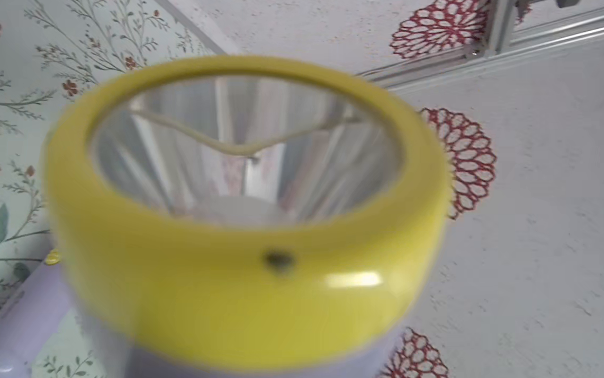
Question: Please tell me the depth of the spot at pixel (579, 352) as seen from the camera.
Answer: Somewhere near 63.2 cm.

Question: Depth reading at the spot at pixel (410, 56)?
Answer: It's about 70.5 cm away.

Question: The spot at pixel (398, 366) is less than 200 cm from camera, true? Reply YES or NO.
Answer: YES

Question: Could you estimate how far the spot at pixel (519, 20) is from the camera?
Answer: It's 63.0 cm away.

